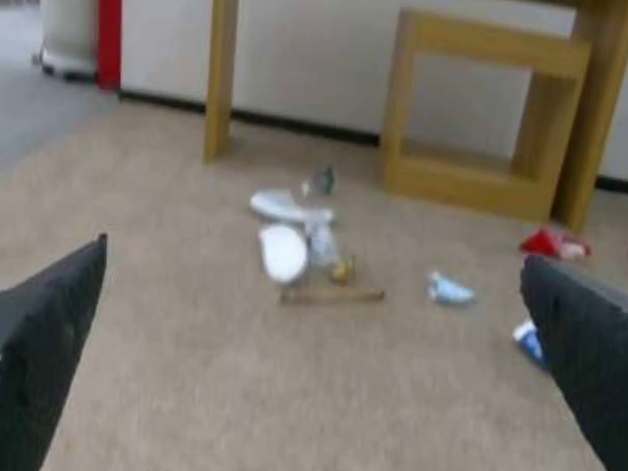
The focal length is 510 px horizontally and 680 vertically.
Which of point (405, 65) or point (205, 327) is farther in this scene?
point (405, 65)

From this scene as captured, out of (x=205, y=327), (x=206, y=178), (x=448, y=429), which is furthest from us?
(x=206, y=178)

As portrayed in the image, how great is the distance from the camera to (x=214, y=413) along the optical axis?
760 millimetres

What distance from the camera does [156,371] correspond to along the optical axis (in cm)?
81.5

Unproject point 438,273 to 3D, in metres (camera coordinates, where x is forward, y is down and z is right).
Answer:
(1.331, 0.076, 0.321)

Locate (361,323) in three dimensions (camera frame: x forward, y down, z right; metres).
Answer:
(1.059, 0.139, 0.099)

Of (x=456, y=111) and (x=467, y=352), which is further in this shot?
(x=456, y=111)

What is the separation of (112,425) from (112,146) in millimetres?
1219

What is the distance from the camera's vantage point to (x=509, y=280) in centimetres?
137.4

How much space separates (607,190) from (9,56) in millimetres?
3157

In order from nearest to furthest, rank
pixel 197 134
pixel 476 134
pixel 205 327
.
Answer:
1. pixel 205 327
2. pixel 197 134
3. pixel 476 134

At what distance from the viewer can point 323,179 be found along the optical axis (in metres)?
1.669

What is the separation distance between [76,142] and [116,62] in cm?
76.8

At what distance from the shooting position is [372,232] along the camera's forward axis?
1.488m

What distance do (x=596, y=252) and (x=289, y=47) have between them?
4.440ft

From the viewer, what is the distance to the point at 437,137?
7.650 feet

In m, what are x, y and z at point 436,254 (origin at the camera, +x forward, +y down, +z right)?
(1.435, 0.040, 0.340)

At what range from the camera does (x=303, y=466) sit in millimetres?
707

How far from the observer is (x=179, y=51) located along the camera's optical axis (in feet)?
7.424

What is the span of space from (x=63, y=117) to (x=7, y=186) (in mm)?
700

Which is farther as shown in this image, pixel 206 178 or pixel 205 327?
pixel 206 178

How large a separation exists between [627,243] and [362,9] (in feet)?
4.036

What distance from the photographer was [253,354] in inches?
35.54
